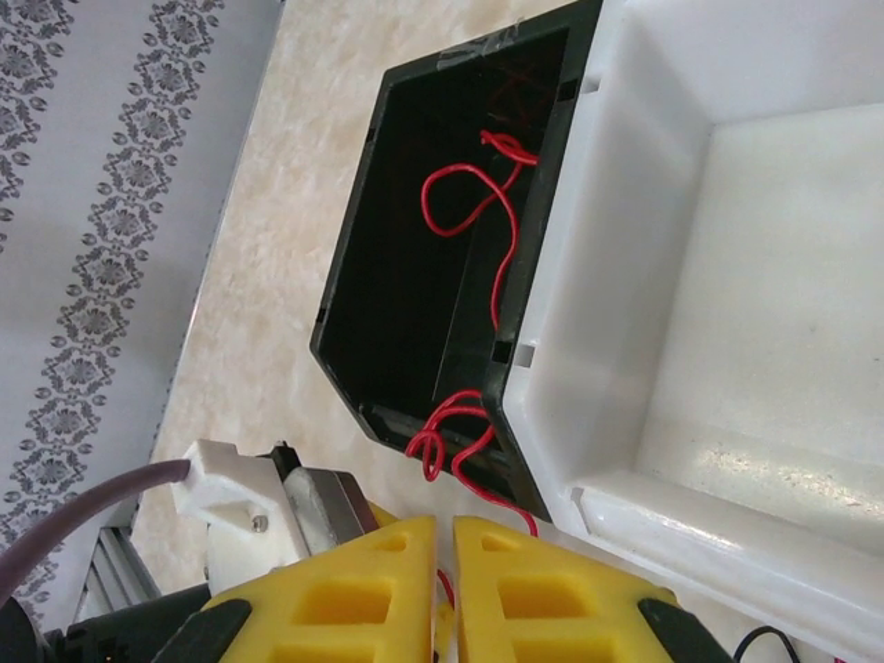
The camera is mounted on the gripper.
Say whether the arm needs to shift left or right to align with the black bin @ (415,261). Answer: From what I can see, left.
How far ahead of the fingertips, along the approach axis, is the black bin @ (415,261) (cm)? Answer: 19.8 centimetres more.
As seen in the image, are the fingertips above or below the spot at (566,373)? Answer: The fingertips appear below the spot at (566,373) in the image.
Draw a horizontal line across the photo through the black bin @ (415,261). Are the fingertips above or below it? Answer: In the photo, the fingertips are below the black bin @ (415,261).
